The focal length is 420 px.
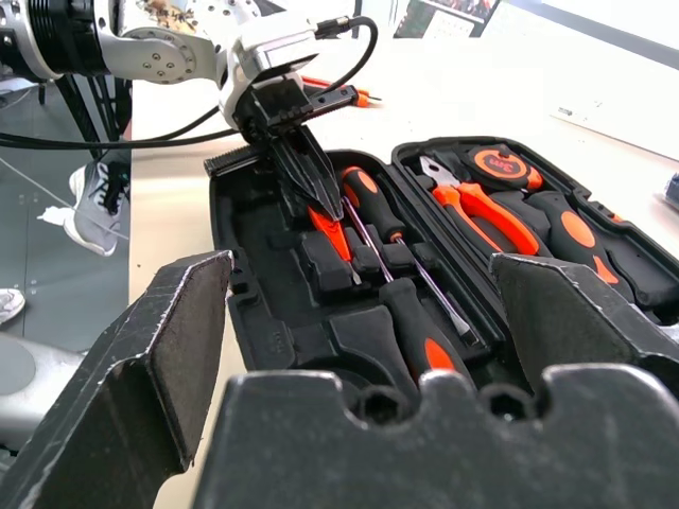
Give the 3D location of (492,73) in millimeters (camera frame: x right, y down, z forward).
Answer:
(244, -277, 641)

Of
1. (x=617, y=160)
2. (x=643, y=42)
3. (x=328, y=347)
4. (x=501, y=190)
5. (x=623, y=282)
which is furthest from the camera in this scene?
(x=643, y=42)

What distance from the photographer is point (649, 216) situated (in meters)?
0.376

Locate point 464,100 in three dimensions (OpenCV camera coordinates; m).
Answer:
(0.171, -0.202, 0.549)

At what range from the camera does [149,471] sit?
0.206 feet

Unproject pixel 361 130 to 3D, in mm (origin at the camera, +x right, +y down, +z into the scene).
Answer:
(29, -132, 452)

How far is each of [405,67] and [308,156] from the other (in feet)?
1.334

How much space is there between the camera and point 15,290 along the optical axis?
1.172m

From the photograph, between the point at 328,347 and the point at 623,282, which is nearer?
the point at 328,347

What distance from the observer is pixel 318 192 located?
0.944 ft

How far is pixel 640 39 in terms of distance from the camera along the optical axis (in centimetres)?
73.1

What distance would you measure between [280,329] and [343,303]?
51mm

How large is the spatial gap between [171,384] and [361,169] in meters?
0.307

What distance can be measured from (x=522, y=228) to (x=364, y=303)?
0.127 meters

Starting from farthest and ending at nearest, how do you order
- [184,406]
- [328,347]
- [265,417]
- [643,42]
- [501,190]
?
[643,42]
[501,190]
[328,347]
[184,406]
[265,417]

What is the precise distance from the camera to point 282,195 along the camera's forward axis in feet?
1.026

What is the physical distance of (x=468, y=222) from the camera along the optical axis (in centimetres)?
28.9

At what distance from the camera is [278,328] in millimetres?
221

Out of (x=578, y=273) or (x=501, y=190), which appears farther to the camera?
(x=501, y=190)

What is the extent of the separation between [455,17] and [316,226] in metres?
0.866

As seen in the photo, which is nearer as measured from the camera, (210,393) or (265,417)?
(265,417)

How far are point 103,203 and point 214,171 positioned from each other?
0.724 meters

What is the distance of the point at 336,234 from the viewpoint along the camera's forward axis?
0.282m
